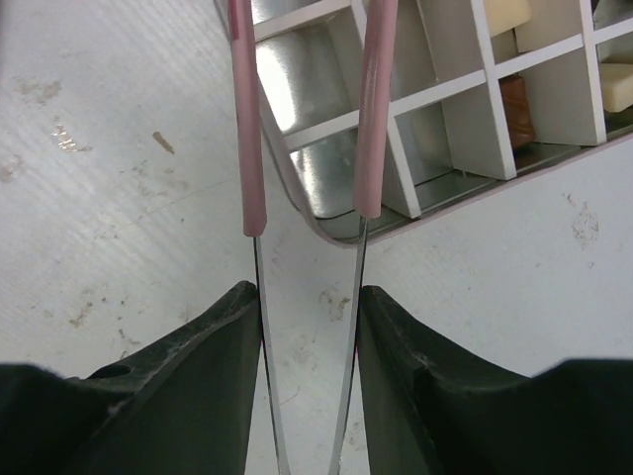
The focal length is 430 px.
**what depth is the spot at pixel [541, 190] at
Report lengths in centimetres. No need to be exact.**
Looks like 25 centimetres.

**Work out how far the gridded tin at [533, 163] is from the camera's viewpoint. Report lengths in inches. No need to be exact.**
About 8 inches.

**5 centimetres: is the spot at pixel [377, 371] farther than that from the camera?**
Yes.

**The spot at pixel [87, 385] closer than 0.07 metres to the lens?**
Yes.

